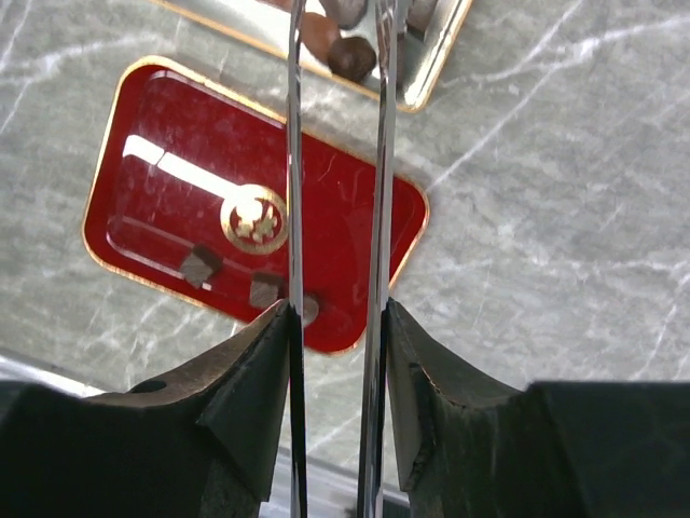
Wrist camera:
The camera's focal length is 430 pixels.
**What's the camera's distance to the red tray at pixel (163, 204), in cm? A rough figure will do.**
around 34 cm

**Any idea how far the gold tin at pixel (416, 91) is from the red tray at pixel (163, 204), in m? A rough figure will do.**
around 0.21 m

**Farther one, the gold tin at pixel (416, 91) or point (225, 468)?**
the gold tin at pixel (416, 91)

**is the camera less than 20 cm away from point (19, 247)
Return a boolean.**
false

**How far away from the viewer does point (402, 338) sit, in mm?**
around 106 mm

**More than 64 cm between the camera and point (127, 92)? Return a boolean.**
false

